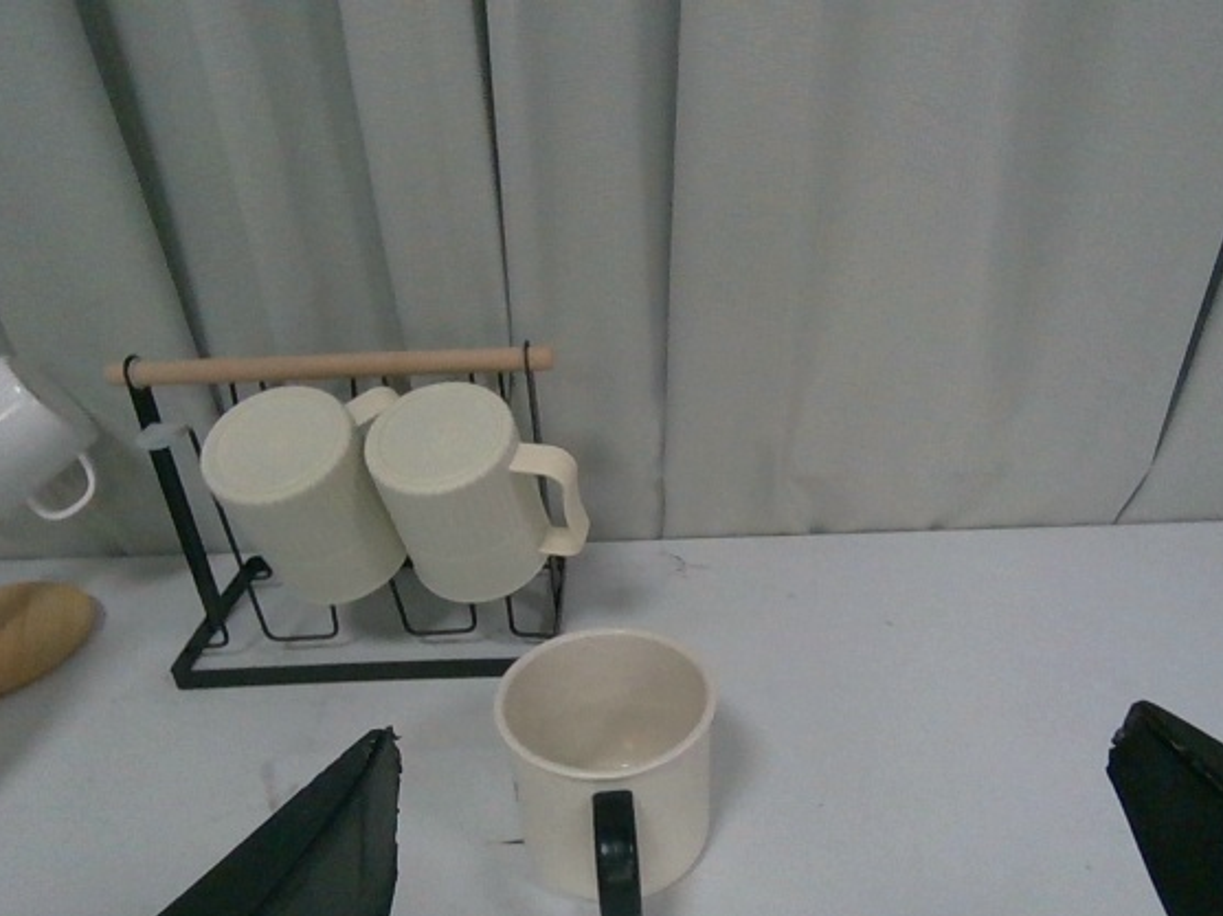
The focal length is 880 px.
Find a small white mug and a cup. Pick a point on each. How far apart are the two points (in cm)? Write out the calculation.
Small white mug: at (18, 429), depth ≈ 48.0 cm
Cup: at (602, 712), depth ≈ 43.5 cm
Offset in the image plane ≈ 35.8 cm
Depth offset = 48.0 - 43.5 = 4.5 cm
Total distance = √(offset in the image plane² + depth offset²) = √(35.8² + 4.5²) = 36.1 cm
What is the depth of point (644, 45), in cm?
45.4
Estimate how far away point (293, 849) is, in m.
0.078
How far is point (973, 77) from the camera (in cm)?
46.7
